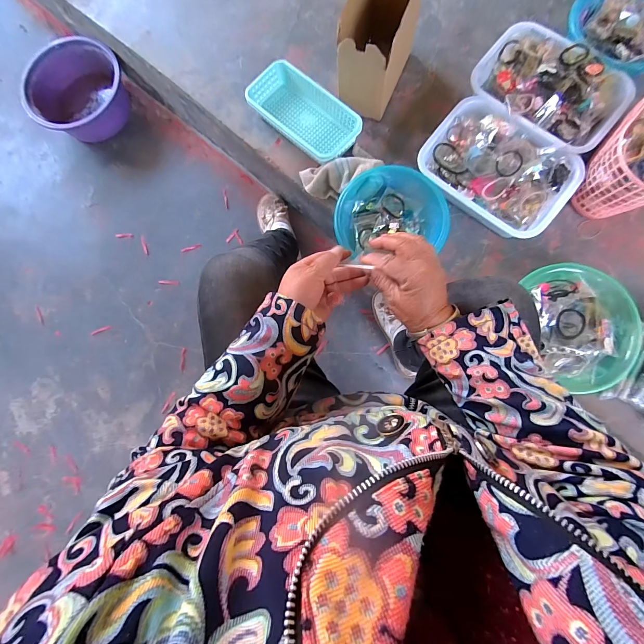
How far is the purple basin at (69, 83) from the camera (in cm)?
92.3
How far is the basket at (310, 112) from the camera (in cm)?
72.3
